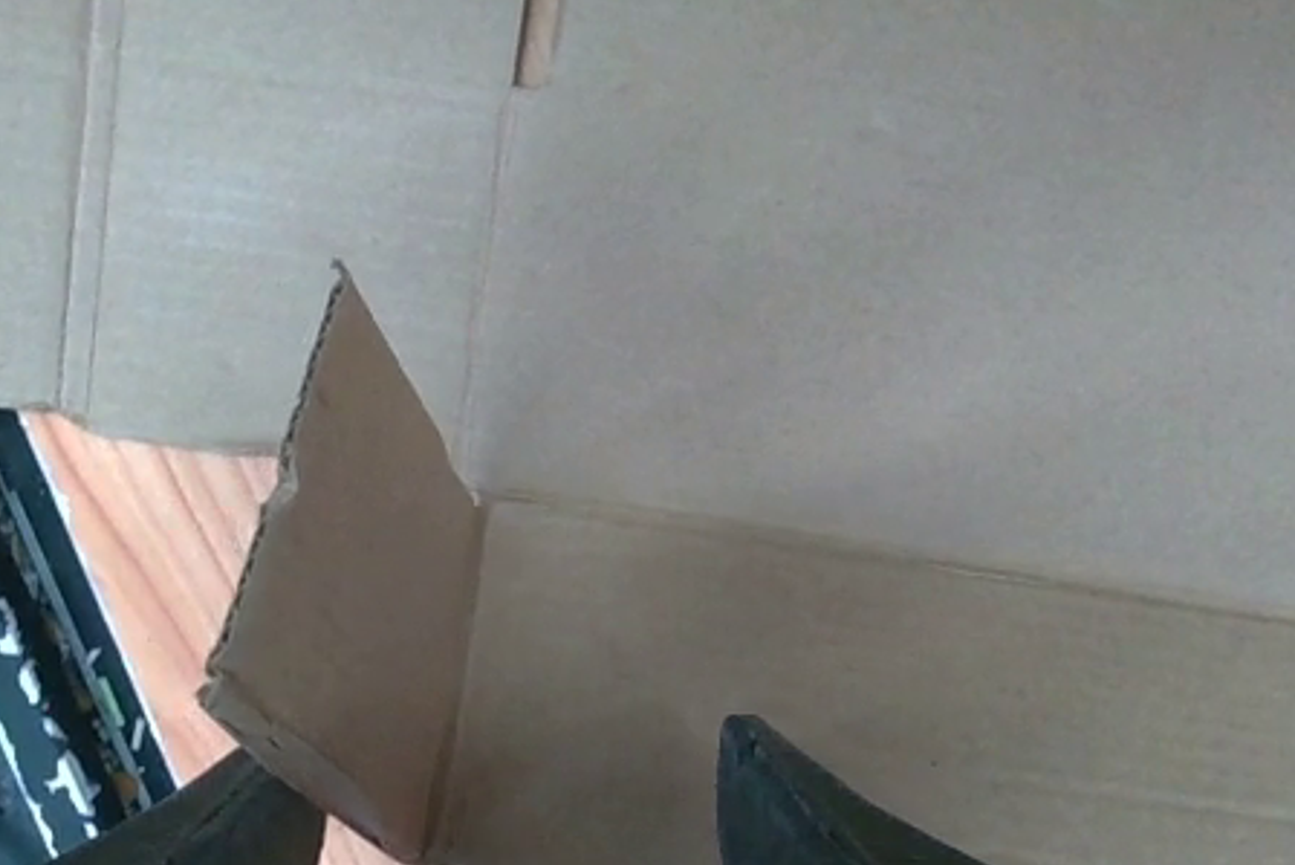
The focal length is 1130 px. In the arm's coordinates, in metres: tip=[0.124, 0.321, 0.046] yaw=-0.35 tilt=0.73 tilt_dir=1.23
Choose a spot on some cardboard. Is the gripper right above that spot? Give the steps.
Cardboard: at (926, 322)
Going straight down, the gripper lands at: (490, 686)
Gap right in the image: about 0.066 m
Gap up in the image: about 0.057 m
Image right, in the arm's axes = (cos(yaw), sin(yaw)) = (cos(-0.35), sin(-0.35)) = (0.939, -0.343)
Image up, in the arm's axes = (-sin(yaw), cos(yaw)) = (0.343, 0.939)
Move = gap right * image right + gap up * image up = 0.066 * (0.939, -0.343) + 0.057 * (0.343, 0.939) = (0.082, 0.031) m
New position = tip + move = (0.124, 0.321) + (0.082, 0.031) = (0.206, 0.352) m
Distance to move = sqrt(0.082^2 + 0.031^2) = 0.088 m
Lined up (within 0.02 m)? 0.088 >= 0.02, so no
